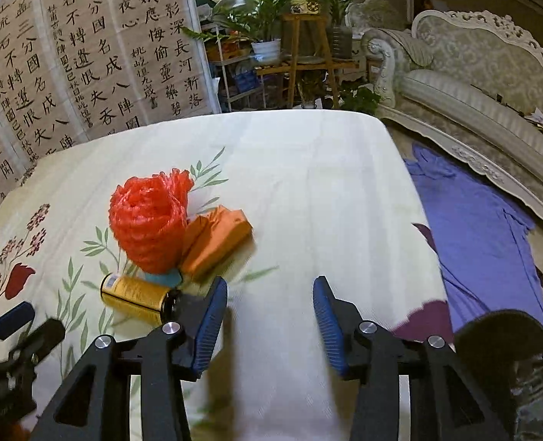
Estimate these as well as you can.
Question: Give me the depth of pixel (152, 276). Give it in cm. Leave out the unit.
Answer: 13.9

Question: Give me the depth of pixel (252, 316). Give it in cm. Leave out the unit.
Answer: 12.1

Question: Give me the depth of pixel (308, 35). Give it in cm. Leave out the unit.
Answer: 96.7

Question: Give me the depth of pixel (183, 151). Give it in cm. Leave out the unit.
Answer: 24.7

Question: Give me the depth of pixel (235, 76). Give it in cm. Leave out the unit.
Answer: 123.8

Question: Give me the depth of pixel (195, 182). Give it in cm. Leave out the unit.
Answer: 20.4

Question: 160 cm: is pixel (324, 38) farther than that from the camera?
Answer: No

Question: Straight-line distance, pixel (252, 316) to pixel (235, 76), in cm? Leave out the unit.
Answer: 146.7

